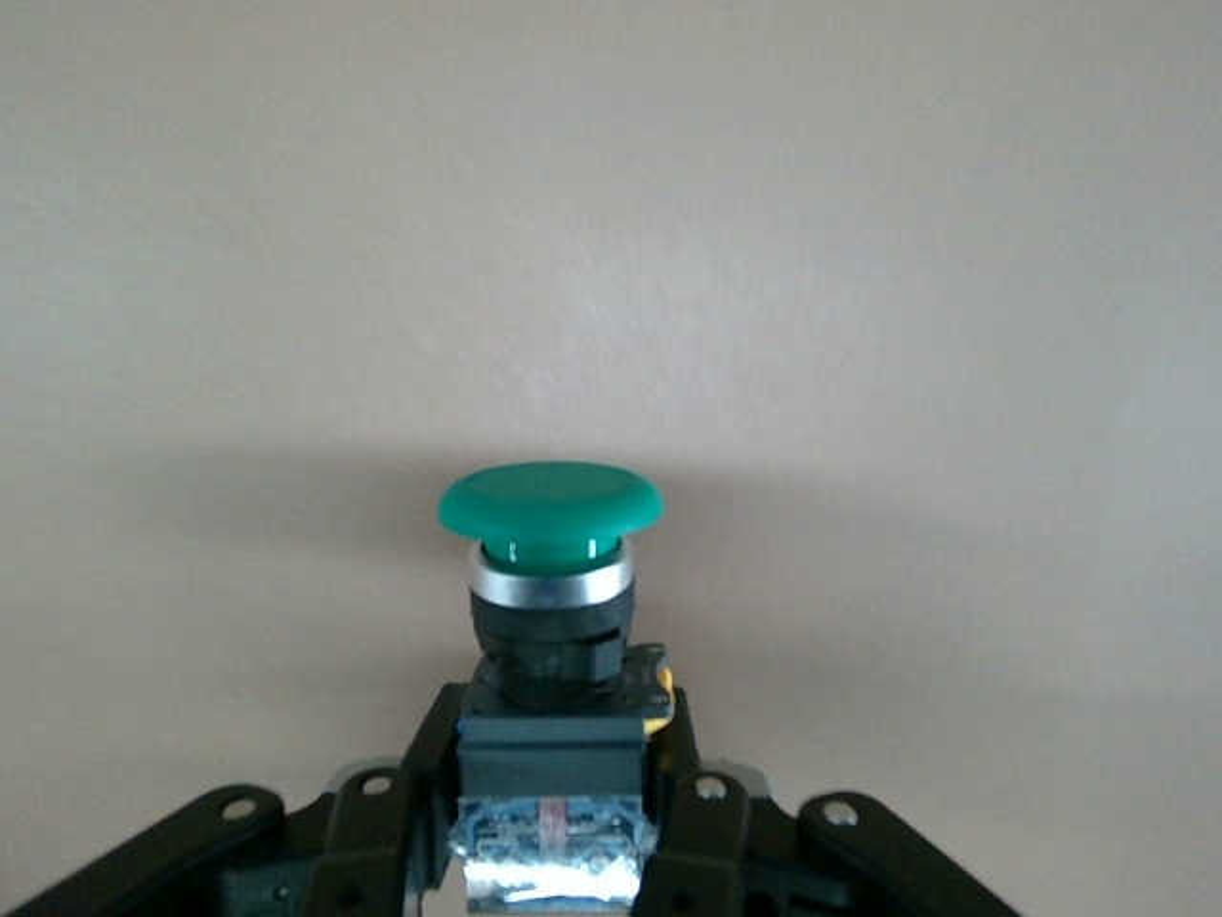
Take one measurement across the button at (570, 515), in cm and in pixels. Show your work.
Physical span ≈ 4.1 cm
Edges: (438, 515), (659, 515)
Apparent span = 659 − 438 = 221 px
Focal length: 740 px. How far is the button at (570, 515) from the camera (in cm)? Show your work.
Depth = focal length × physical span ÷ apparent span = 740 × 4.1 ÷ 221 = 13.7 cm
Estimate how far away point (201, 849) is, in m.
0.101
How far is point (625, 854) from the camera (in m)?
0.133
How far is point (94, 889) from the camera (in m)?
0.094
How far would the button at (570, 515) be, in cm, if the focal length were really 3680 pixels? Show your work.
Depth = focal length × physical span ÷ apparent span = 3680 × 4.1 ÷ 221 = 68.3 cm
